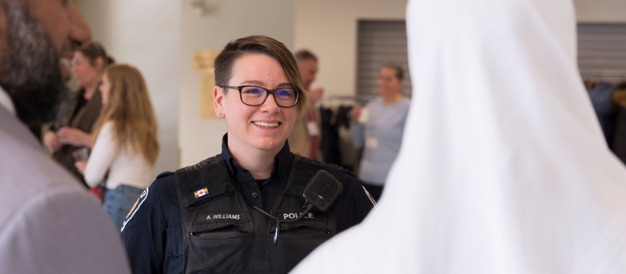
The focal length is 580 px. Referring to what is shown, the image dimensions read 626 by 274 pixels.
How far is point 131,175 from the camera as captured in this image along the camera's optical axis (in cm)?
314

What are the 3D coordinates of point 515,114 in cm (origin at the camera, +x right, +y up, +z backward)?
(31, 3, -88)

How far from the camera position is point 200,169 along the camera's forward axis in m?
1.73

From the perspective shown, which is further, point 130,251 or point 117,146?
point 117,146

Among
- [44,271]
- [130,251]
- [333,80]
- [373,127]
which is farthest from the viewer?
[333,80]

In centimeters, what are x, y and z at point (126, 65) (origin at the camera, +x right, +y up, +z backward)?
(-106, 40, -327)

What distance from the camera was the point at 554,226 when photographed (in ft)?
2.83

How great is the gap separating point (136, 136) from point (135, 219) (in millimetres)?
1570

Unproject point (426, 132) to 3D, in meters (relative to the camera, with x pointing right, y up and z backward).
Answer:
(0.18, 0.01, -0.91)

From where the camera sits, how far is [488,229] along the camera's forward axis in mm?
877

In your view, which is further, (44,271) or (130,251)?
(130,251)

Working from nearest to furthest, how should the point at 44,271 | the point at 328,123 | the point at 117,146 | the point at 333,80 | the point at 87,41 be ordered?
the point at 44,271 → the point at 87,41 → the point at 117,146 → the point at 328,123 → the point at 333,80

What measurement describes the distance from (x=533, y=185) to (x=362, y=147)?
4.42 meters

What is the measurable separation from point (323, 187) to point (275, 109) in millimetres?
266

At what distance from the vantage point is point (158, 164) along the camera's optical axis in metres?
3.28

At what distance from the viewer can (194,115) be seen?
2.95m

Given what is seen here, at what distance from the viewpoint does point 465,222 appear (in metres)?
0.89

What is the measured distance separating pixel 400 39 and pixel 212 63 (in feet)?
18.2

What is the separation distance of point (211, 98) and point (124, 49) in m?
1.56

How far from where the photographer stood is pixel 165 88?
372 centimetres

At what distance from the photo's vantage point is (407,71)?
26.6 feet

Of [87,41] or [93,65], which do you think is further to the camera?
[93,65]

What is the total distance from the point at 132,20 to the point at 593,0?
6065mm
